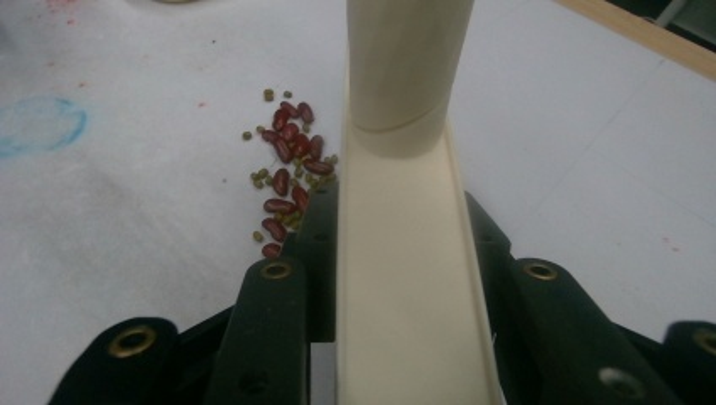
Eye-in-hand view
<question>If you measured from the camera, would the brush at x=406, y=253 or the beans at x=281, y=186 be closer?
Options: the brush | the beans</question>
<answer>the brush</answer>
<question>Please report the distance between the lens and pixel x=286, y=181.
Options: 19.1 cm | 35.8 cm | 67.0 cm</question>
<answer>19.1 cm</answer>
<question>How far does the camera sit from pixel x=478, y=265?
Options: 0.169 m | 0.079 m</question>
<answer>0.079 m</answer>
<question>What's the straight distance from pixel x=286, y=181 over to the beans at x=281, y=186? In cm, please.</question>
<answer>0.4 cm</answer>
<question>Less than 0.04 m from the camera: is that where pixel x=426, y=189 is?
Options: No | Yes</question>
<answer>No</answer>
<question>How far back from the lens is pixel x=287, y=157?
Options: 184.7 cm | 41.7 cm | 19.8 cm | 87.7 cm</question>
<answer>19.8 cm</answer>
